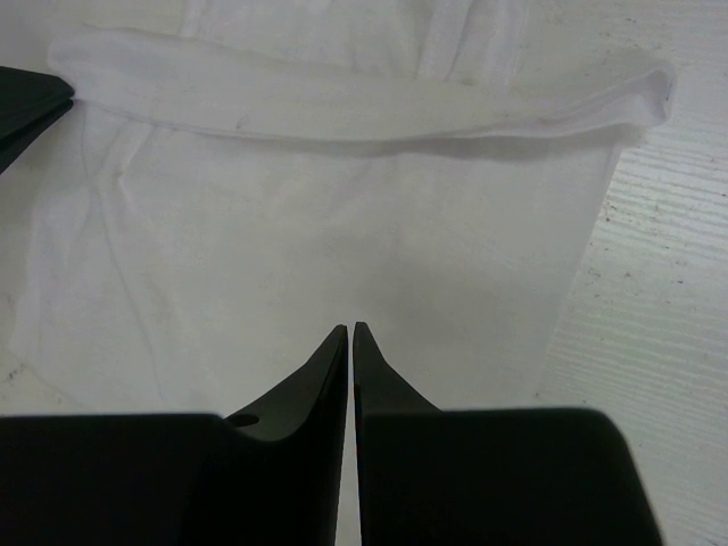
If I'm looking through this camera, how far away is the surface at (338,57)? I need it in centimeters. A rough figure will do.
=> 23 centimeters
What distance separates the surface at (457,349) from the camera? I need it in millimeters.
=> 211 millimeters
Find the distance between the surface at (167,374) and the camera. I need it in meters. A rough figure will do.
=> 0.27 meters
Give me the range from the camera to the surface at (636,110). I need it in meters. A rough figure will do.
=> 0.18 meters
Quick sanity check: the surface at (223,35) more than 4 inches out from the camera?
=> Yep
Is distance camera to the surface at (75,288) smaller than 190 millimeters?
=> Nope
